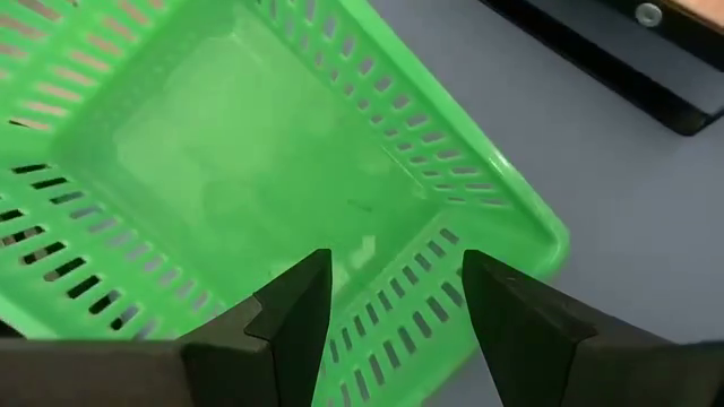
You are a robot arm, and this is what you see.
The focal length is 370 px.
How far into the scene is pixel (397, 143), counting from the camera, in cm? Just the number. 15.1
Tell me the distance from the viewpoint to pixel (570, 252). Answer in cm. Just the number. 14.0
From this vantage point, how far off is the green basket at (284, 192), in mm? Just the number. 170
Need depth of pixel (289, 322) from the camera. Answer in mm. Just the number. 67
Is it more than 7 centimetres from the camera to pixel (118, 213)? Yes.
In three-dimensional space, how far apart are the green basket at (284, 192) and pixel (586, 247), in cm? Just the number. 12.8
